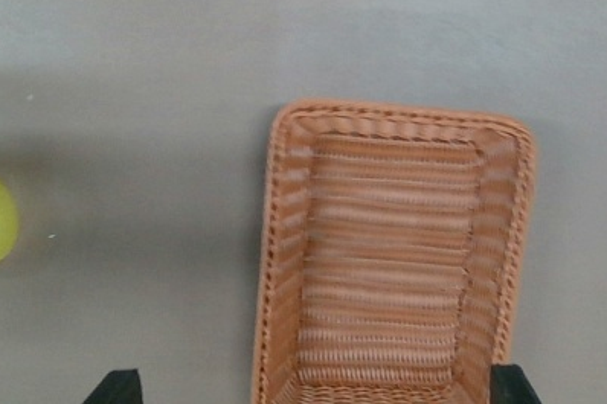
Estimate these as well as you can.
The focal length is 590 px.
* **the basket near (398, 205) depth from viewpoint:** 24 inches.
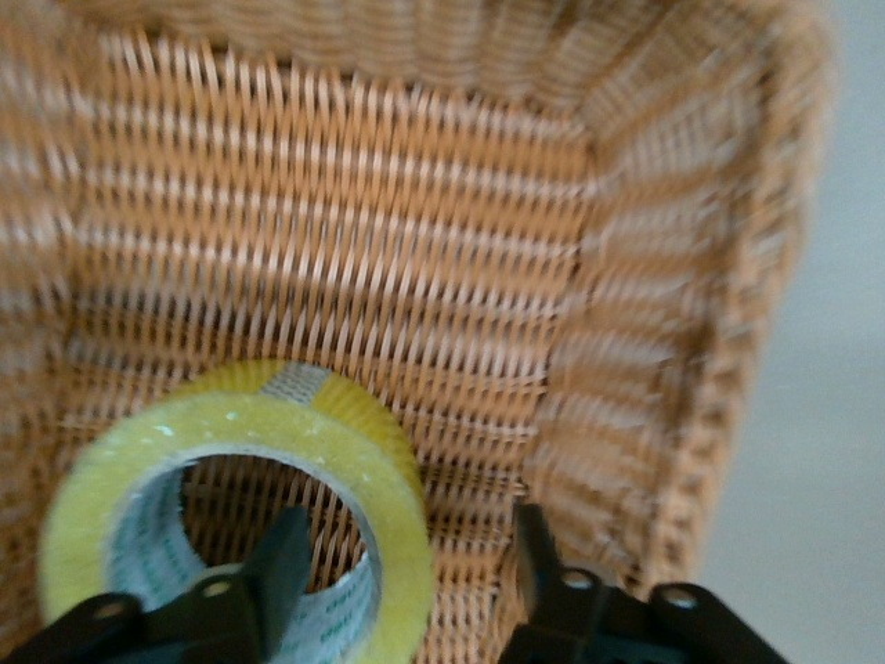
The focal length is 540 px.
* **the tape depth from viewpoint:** 6 inches.
